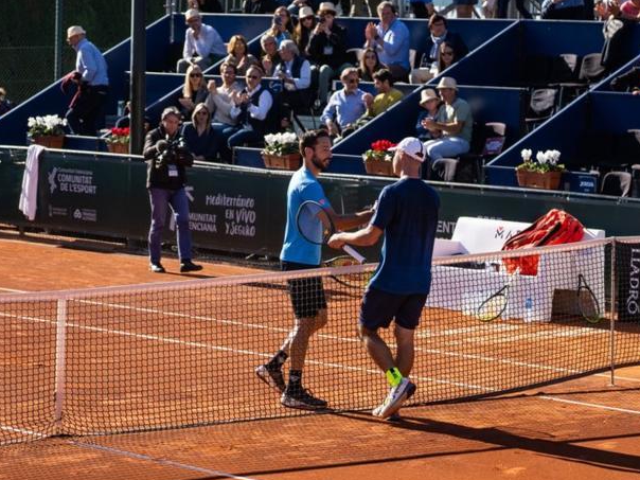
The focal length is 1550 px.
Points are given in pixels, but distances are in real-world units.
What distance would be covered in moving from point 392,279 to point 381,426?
1.09 m

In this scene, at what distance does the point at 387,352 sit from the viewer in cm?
1126

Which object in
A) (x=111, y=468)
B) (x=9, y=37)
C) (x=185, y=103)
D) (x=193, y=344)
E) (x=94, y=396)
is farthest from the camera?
(x=9, y=37)

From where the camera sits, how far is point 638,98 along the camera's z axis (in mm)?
21096

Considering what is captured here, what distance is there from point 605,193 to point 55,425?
10842 mm

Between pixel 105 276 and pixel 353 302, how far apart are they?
3867mm

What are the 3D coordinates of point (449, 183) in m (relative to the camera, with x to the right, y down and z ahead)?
(1.57, -0.68, 18.79)

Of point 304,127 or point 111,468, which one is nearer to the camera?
point 111,468

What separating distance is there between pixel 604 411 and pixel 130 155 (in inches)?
452

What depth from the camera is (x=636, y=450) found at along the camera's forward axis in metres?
10.7

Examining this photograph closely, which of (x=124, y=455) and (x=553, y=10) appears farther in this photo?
(x=553, y=10)

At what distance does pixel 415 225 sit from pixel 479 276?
19.7 ft

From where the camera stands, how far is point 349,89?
23294 mm

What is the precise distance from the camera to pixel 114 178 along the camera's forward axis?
22.3 meters

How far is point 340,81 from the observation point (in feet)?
80.0

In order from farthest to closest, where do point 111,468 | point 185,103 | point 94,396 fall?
point 185,103 → point 94,396 → point 111,468

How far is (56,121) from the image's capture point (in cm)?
2524

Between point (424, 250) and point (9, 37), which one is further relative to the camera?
point (9, 37)

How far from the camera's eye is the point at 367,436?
10.8 m

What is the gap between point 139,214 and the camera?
72.1 ft

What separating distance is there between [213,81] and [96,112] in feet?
11.4

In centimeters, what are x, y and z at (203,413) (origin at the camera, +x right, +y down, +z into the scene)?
(-86, 129, 1152)

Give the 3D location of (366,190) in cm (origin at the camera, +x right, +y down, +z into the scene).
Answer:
(58, -63, 1950)
